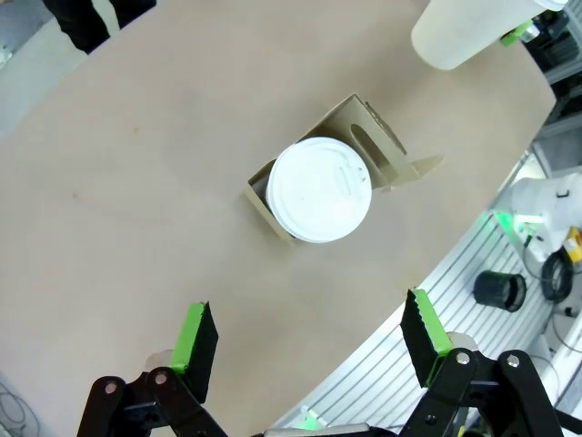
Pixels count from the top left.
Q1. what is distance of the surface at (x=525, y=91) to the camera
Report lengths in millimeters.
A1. Maybe 533 mm.

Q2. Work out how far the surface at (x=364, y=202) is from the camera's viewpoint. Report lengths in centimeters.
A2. 27.3 cm from the camera.

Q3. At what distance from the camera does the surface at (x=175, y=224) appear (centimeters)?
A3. That's 41.9 cm.

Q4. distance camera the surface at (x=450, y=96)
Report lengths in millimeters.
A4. Close to 495 mm.

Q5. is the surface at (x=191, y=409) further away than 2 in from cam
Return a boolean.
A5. true

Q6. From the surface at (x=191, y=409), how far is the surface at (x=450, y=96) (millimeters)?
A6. The distance is about 581 mm.

